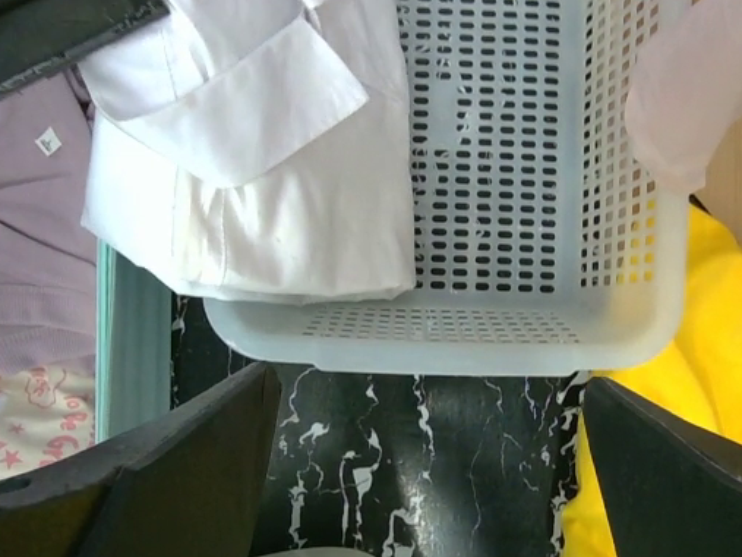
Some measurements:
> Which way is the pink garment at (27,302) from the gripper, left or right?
It's left for the pink garment at (27,302).
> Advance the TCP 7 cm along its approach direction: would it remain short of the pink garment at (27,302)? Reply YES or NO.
YES.
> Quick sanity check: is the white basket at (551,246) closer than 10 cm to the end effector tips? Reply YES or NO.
NO.
